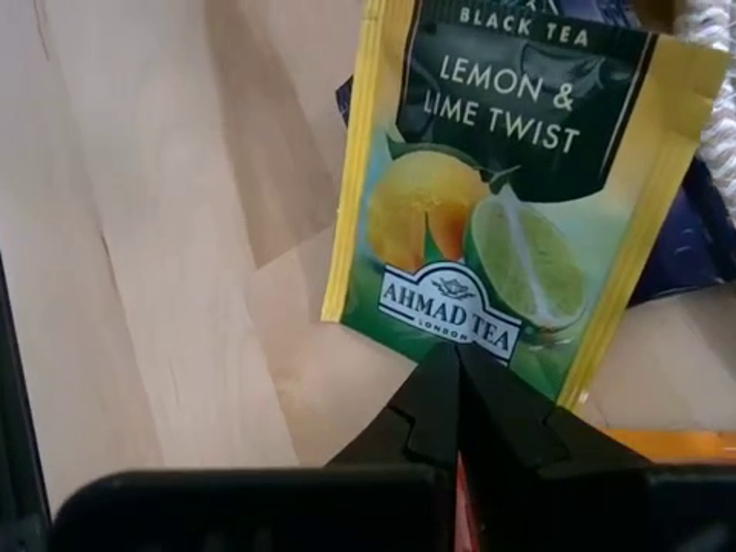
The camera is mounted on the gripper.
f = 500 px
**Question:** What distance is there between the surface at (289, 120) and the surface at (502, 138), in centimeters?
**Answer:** That's roughly 7 cm.

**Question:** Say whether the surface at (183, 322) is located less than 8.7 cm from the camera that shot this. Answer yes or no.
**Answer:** no

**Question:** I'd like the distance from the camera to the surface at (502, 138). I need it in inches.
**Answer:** Roughly 4 in from the viewpoint.

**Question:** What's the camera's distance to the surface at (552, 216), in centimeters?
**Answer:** 9 cm.

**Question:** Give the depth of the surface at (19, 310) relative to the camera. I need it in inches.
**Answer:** That's 7 in.

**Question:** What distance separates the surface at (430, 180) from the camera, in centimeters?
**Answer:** Somewhere near 10 cm.

